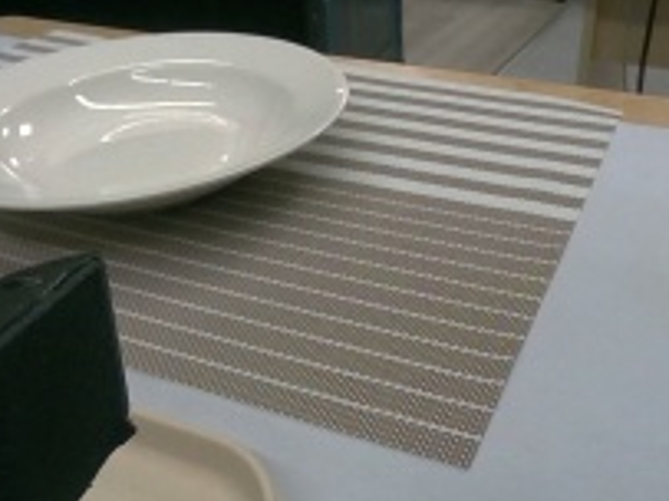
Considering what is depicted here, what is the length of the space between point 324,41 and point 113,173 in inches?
56.16

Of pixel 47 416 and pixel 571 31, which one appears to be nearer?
pixel 47 416

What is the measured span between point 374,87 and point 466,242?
19.5 cm

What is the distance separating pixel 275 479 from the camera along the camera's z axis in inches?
8.41

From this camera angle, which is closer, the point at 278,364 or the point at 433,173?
the point at 278,364

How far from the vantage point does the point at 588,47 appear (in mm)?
1499

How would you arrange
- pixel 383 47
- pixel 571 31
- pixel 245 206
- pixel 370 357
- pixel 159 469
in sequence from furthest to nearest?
pixel 571 31
pixel 383 47
pixel 245 206
pixel 370 357
pixel 159 469

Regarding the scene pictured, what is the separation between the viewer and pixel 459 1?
126.95 inches

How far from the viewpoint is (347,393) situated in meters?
0.240

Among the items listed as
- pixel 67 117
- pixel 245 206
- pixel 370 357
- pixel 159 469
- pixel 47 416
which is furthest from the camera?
pixel 67 117

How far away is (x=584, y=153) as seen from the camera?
0.375m

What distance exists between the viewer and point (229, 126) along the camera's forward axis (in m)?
0.410

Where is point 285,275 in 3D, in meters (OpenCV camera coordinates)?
(-0.019, 0.011, 0.301)

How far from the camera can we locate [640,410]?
219mm

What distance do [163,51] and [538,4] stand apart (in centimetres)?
298.6

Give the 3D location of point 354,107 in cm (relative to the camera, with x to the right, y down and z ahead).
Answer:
(1.4, -8.7, 44.7)

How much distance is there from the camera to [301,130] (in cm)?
34.5

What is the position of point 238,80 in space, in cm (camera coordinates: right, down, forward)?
(-5.3, -9.7, 42.9)

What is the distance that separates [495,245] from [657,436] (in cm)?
11.8

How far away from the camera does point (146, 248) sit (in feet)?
1.074

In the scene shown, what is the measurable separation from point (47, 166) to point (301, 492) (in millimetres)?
252

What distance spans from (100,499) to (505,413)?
4.87 inches

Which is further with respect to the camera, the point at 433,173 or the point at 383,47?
the point at 383,47
